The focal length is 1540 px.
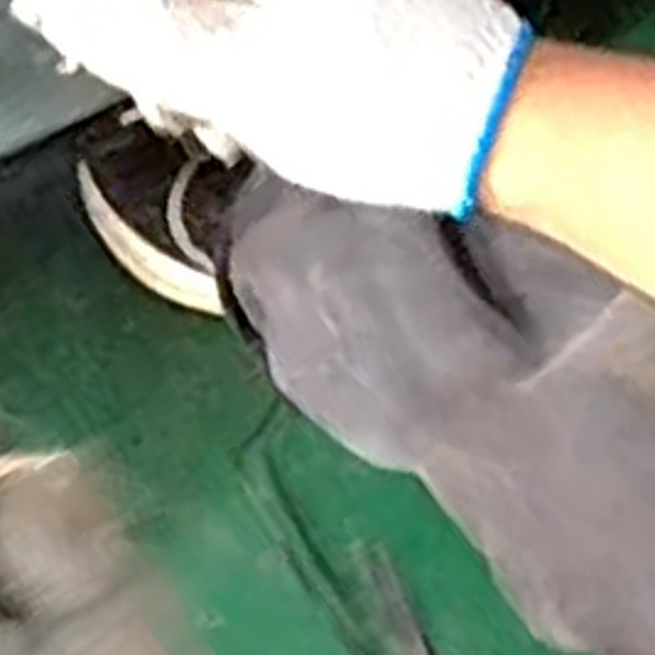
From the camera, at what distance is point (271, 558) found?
873mm

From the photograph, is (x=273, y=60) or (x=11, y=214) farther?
(x=11, y=214)

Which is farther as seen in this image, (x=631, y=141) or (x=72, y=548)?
(x=631, y=141)

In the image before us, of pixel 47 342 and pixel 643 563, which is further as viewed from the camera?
pixel 47 342

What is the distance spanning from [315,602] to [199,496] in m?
0.102

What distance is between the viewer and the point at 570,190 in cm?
44.4

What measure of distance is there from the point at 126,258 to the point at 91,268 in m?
0.024

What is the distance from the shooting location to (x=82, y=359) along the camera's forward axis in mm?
942

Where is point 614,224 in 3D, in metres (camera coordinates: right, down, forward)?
(0.082, -0.029, 0.444)

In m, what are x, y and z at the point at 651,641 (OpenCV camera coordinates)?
(0.109, 0.105, 0.506)

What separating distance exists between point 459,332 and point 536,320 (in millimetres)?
34

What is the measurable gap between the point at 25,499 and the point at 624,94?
246mm

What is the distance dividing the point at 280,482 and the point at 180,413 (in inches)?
3.11

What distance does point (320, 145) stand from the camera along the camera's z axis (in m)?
0.441

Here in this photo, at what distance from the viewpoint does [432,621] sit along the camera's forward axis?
848mm

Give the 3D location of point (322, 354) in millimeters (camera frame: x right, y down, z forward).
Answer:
(-2, 13, 713)

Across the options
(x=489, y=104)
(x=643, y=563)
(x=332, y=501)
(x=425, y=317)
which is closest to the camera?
(x=489, y=104)

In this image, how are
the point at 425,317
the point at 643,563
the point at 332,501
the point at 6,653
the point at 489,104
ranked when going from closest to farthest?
1. the point at 6,653
2. the point at 489,104
3. the point at 643,563
4. the point at 425,317
5. the point at 332,501

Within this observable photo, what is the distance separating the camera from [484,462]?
0.584m

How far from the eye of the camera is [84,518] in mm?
260

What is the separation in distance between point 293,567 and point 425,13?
0.494 meters

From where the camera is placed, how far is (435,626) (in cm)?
84.7

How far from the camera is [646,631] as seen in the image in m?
0.507
